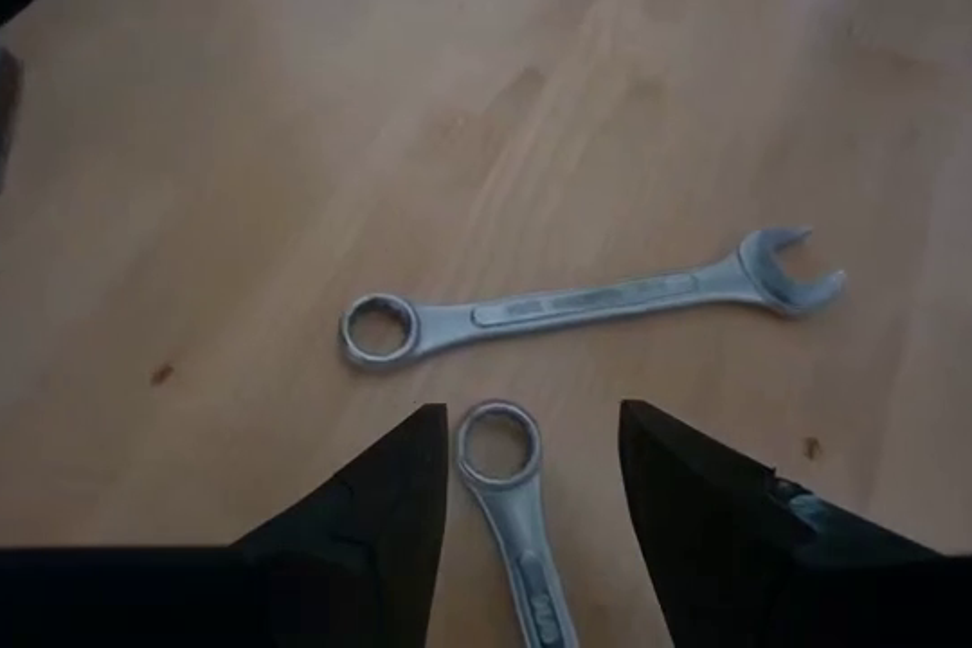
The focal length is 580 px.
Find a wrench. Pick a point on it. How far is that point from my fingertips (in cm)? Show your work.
Where the fingertips would meet: pixel (531, 431), depth ≈ 11.0 cm
Wrench: pixel (747, 279), depth ≈ 16.7 cm
Forward = object depth - fingertip depth = 16.7 - 11.0 = 5.7 cm
Right of the fingertips ≈ 6.8 cm
Down from the fingertips ≈ -3.3 cm
Total distance = sqrt(forward^2 + right^2 + down^2) = sqrt(5.7^2 + 6.8^2 + (-3.3)^2) = 9.5 cm
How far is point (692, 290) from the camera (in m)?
0.166
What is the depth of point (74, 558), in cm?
3.5
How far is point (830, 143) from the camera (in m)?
0.192
